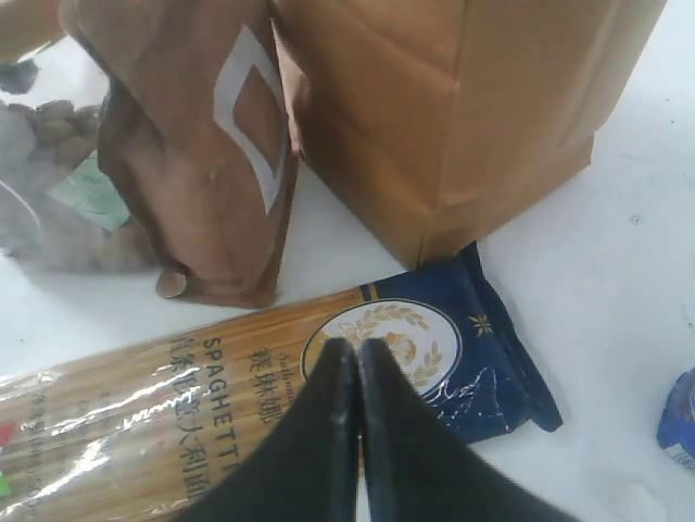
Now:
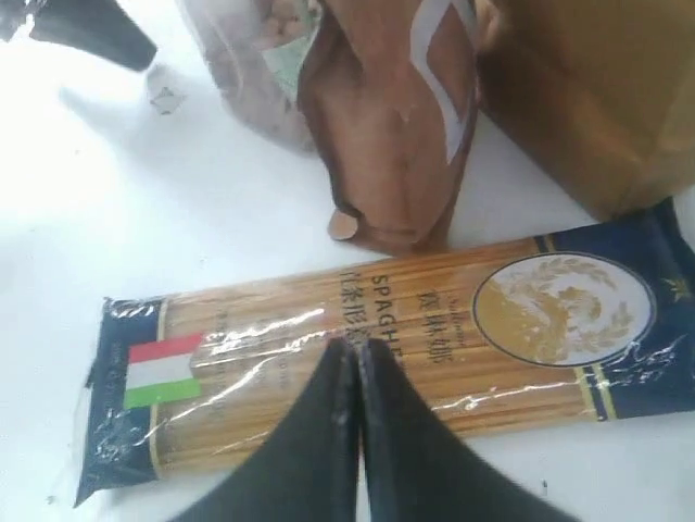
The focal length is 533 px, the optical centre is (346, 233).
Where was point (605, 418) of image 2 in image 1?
hidden
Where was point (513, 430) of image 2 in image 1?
hidden
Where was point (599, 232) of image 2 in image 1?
[415, 278]
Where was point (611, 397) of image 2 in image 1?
hidden
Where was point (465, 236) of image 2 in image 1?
[295, 290]
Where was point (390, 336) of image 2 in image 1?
[220, 402]
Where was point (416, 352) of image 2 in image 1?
[247, 415]
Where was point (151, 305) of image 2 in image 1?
out of view
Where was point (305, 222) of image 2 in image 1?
[137, 288]
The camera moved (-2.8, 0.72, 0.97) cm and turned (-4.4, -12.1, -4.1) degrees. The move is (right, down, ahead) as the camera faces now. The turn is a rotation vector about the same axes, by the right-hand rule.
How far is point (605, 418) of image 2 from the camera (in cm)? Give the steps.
Match in image 1: hidden, so can't triangulate
Estimated depth ≈ 21.9 cm
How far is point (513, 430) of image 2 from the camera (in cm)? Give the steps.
Match in image 1: hidden, so can't triangulate
Estimated depth ≈ 22.1 cm
